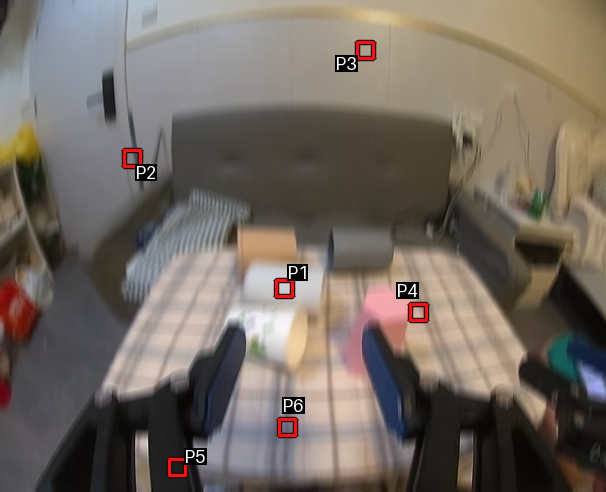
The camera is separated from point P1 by 331 millimeters.
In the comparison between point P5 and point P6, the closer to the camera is point P5.
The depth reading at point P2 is 1139 millimeters.
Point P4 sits 372 millimeters from the camera.
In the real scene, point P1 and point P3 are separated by 1029 millimeters, point to point.
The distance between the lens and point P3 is 859 millimeters.
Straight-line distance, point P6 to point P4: 251 millimeters.
